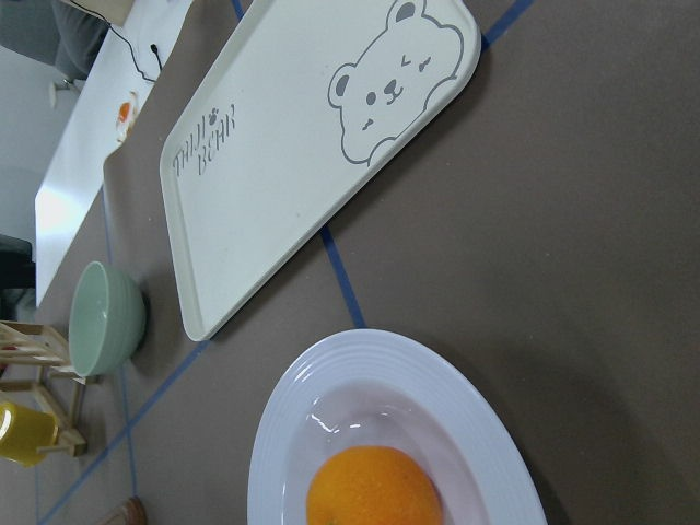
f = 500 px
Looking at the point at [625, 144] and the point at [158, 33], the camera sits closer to the point at [625, 144].
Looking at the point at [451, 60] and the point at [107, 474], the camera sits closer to the point at [451, 60].
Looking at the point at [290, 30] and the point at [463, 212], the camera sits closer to the point at [463, 212].
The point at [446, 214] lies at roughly 30.5 cm from the camera.
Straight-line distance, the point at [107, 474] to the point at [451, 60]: 61.8 cm.
